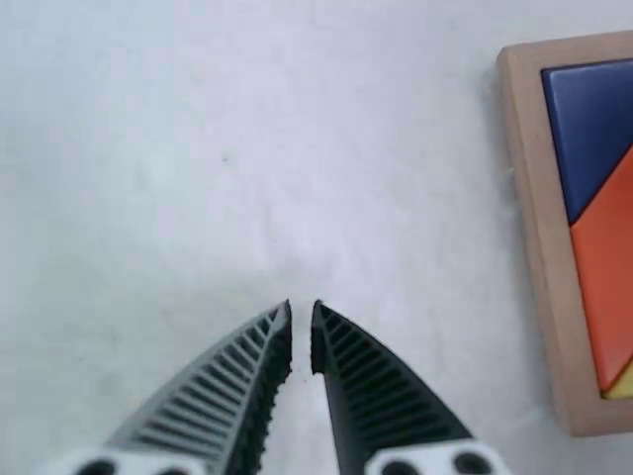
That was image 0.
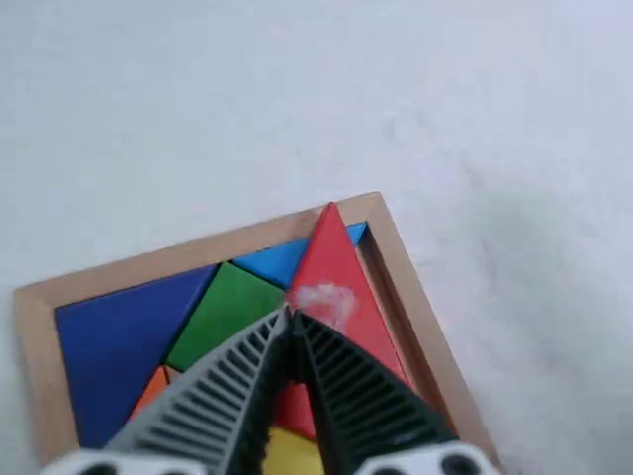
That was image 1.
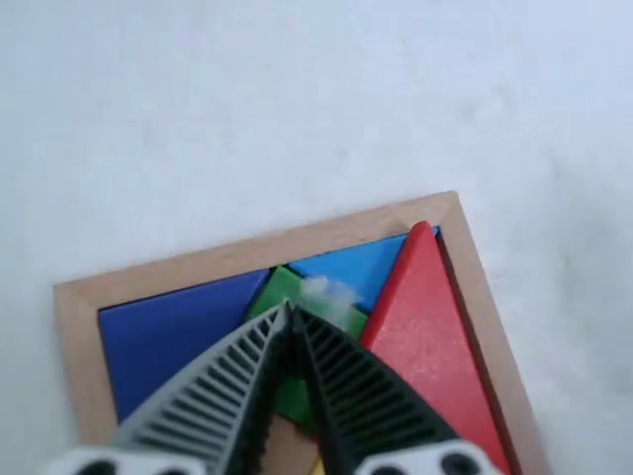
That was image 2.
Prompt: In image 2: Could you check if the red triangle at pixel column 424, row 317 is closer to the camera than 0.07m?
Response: no

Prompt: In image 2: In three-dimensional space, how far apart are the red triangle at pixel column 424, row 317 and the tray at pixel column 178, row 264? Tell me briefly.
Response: About 0.073m, straight-line.

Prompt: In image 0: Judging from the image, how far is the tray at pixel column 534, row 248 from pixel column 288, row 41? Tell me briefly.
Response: 0.104m

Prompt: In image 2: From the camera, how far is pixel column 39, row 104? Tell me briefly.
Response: The camera is 0.138m from pixel column 39, row 104.

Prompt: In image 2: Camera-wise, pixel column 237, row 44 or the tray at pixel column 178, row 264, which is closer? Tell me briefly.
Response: Looks like the tray at pixel column 178, row 264.

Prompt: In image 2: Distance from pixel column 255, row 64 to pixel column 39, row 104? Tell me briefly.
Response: approx 0.068m

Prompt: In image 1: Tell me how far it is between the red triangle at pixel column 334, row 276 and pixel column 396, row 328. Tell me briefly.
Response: I get 0.028m.

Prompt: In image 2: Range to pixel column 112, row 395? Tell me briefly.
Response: It's 0.115m away.

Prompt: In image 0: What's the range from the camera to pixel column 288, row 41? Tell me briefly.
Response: 0.153m.

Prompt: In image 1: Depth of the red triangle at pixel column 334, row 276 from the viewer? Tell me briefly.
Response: Around 0.144m.

